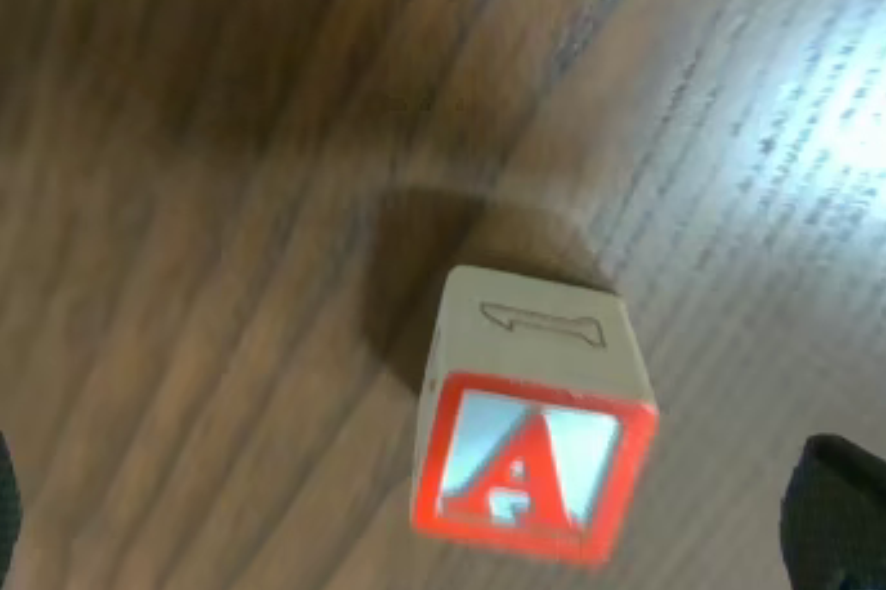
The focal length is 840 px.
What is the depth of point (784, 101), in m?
0.124
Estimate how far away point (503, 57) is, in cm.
12.6
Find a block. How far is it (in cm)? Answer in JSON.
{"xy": [537, 398], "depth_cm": 11.2}
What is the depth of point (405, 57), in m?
0.127
